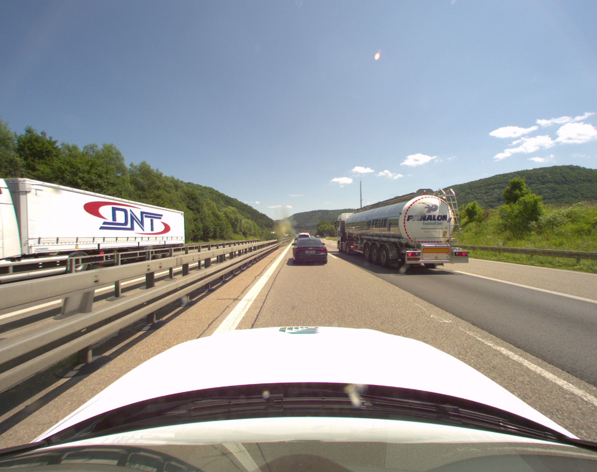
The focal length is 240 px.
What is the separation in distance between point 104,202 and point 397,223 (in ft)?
50.1

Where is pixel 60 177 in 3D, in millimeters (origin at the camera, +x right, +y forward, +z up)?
(-27253, 27512, 6568)

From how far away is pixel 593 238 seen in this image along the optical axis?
13227 mm

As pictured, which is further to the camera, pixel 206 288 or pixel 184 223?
pixel 184 223

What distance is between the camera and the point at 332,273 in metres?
9.83

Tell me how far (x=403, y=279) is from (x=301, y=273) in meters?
3.78

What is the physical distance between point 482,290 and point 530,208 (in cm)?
1710

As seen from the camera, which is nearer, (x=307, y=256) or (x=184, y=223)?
(x=307, y=256)

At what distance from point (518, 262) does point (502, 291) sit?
8.76 metres

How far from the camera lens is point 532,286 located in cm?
698

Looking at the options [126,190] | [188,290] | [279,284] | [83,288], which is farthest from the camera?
[126,190]

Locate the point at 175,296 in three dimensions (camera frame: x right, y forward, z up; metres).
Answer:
(-2.15, 4.23, -1.04)

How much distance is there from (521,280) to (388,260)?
14.5 ft

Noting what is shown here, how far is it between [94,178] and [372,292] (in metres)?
34.1

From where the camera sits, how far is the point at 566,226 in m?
14.8

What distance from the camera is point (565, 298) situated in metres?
5.72

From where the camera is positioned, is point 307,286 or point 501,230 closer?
point 307,286

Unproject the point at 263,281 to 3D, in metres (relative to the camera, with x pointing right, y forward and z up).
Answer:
(-1.20, 8.22, -1.52)

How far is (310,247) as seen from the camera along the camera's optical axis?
12.2 m

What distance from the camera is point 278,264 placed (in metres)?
12.9

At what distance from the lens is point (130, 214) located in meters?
15.5

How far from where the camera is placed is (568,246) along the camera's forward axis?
13.6 meters

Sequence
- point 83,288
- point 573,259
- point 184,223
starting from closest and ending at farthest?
point 83,288
point 573,259
point 184,223
